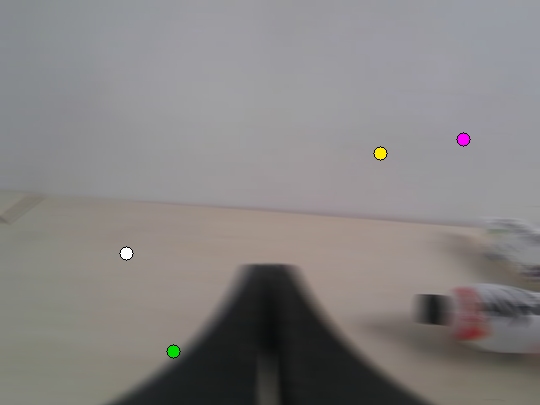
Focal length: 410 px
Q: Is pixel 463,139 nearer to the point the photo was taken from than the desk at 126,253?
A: no
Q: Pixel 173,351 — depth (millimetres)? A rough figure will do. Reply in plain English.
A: Somewhere near 410 mm.
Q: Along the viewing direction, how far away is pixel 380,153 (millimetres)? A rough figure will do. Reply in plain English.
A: Estimated at 674 mm.
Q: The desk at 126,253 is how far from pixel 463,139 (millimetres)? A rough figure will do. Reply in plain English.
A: Close to 534 mm.
